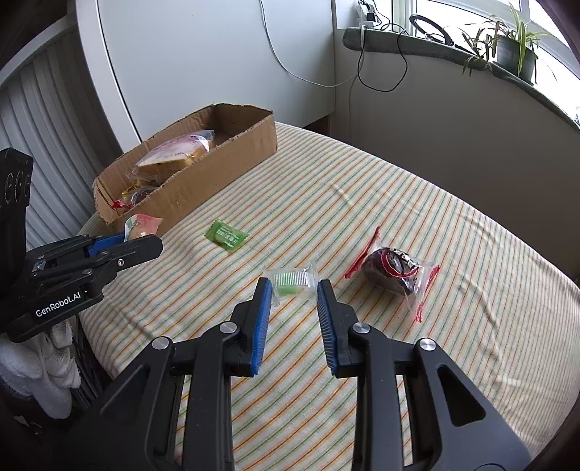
camera range to point (x=376, y=74): 50cm
farther item, point (x=133, y=221) vs point (x=189, y=74): Point (x=189, y=74)
camera depth of point (x=250, y=365): 6cm
dist point (x=367, y=273) to point (x=250, y=365): 13cm
point (x=367, y=273) z-depth: 17cm
